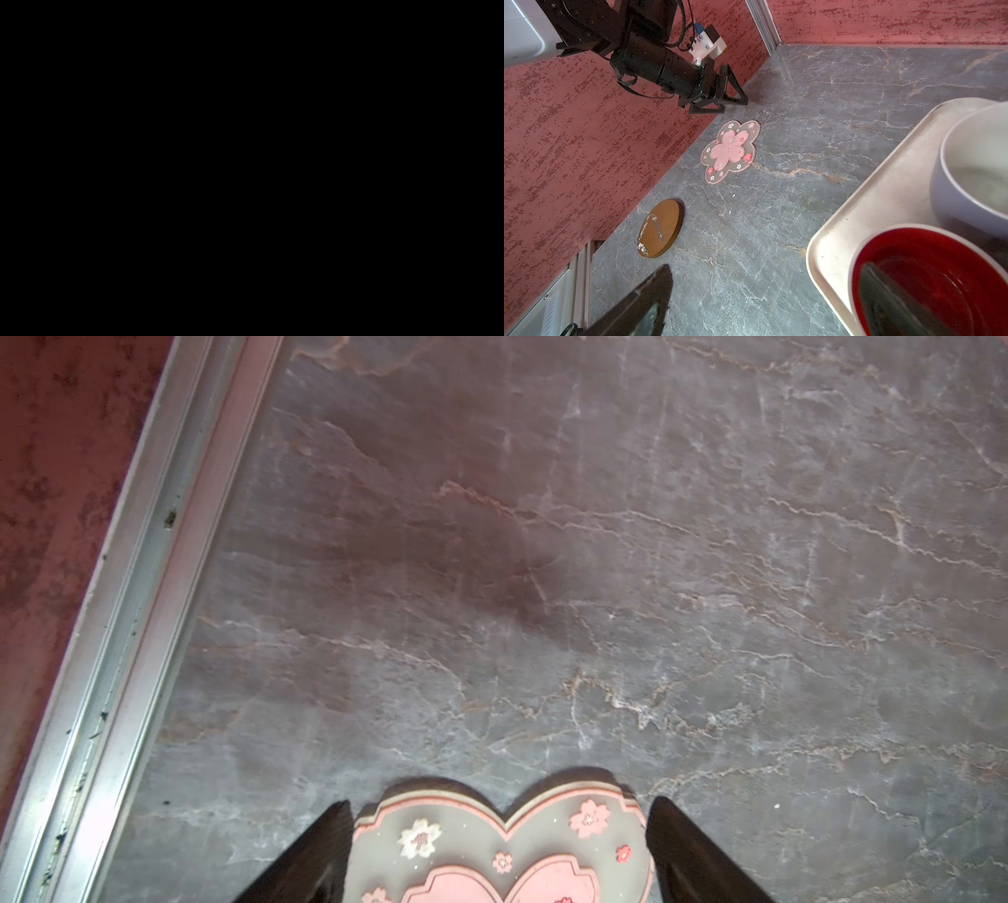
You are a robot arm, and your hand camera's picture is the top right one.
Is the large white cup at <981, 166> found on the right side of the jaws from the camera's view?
yes

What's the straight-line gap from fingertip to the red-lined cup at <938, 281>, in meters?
around 0.167 meters

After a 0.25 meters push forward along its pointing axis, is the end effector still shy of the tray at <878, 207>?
no

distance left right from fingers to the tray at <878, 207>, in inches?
right by 5.3 inches

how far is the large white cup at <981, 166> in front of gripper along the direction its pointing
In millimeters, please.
around 100 millimeters

